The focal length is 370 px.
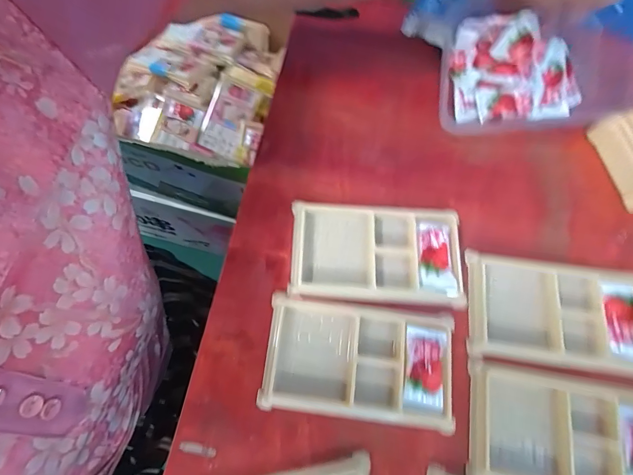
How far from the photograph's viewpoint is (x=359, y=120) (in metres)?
0.351

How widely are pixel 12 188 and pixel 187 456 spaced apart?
200mm

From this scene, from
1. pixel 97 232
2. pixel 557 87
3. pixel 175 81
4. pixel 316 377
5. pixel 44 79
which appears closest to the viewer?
pixel 44 79

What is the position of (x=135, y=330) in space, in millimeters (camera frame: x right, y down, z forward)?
(-144, 74, 293)

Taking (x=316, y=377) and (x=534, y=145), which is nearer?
(x=316, y=377)

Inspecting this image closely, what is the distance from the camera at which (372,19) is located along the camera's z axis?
15.58 inches

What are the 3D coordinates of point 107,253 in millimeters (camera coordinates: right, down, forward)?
(-146, 11, 255)

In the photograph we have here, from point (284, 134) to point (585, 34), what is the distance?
0.339m

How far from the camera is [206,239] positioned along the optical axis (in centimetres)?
86.4

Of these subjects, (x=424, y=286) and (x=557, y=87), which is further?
(x=557, y=87)

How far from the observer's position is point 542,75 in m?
0.336

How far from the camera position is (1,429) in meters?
0.212

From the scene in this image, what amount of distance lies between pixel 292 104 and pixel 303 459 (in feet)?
0.961

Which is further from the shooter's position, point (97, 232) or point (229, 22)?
point (229, 22)

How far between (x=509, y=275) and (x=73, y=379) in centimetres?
32.7

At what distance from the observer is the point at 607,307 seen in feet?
0.974

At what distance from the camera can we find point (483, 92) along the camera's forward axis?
339mm

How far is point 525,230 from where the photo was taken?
333 millimetres

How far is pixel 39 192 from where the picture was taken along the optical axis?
21.1 centimetres

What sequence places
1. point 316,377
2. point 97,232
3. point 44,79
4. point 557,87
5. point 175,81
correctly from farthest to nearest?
1. point 175,81
2. point 557,87
3. point 316,377
4. point 97,232
5. point 44,79

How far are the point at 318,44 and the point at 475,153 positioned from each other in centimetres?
19.2

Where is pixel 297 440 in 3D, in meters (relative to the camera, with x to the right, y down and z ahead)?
(-0.014, 0.141, 0.260)

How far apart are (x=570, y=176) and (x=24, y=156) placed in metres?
0.410
